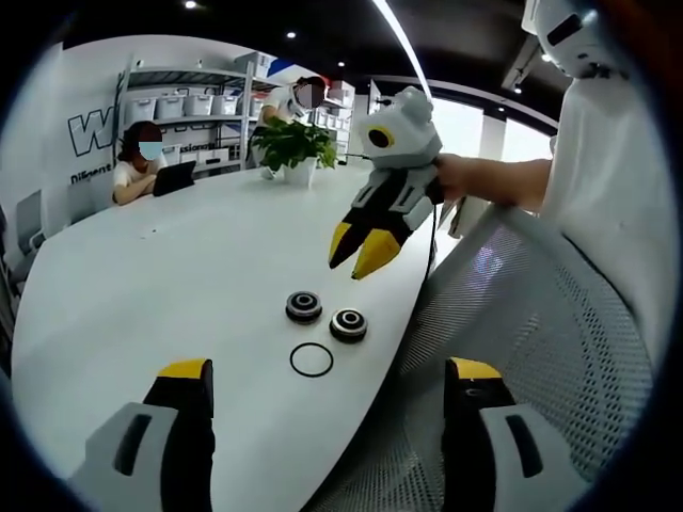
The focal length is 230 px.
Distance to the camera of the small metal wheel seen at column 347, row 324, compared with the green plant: closer.
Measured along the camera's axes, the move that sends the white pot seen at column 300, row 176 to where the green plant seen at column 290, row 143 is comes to 2.9 centimeters left, 11.2 centimeters up and 10.2 centimeters back.
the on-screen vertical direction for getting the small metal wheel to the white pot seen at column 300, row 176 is up
